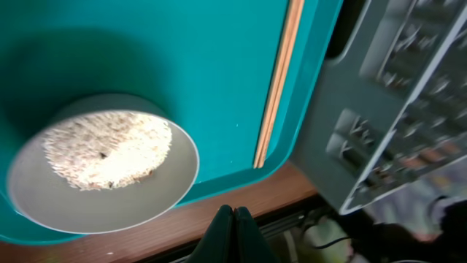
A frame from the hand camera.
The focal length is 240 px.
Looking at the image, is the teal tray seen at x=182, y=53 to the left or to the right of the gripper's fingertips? Left.
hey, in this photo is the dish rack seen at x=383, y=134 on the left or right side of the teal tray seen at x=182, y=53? Right.
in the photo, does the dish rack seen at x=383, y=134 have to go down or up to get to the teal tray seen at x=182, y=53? Up.
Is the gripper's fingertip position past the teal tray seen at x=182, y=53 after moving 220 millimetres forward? Yes.
